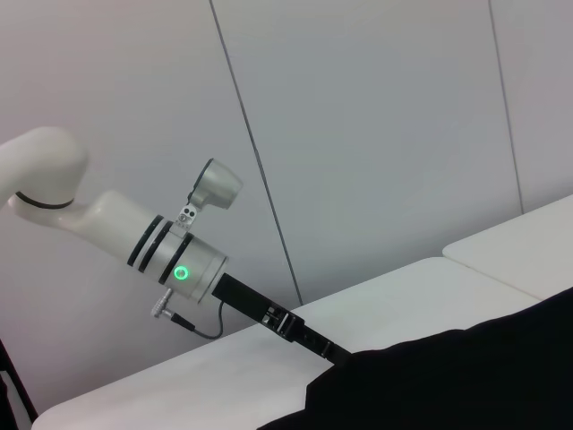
Distance from camera to the point at [115, 15]: does it exceed 12 inches? Yes or no?
Yes
quick q: the point at [372, 43] under 23 inches from the cam? Yes or no?
No
Can you estimate how far the point at [372, 43] is from the point at [547, 142]?
Around 13.0 inches, point to point.
